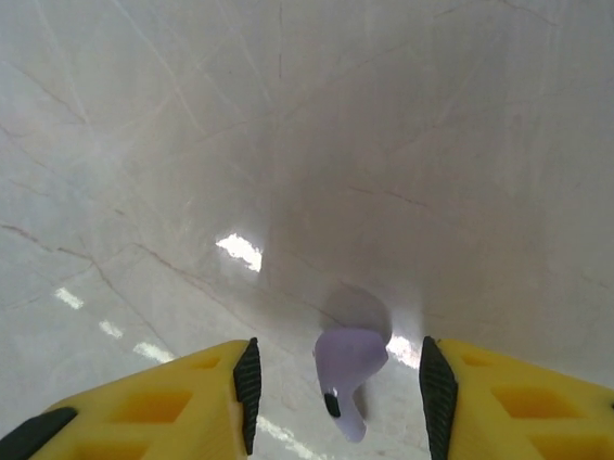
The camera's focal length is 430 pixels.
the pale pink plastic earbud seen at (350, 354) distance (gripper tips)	3 millimetres
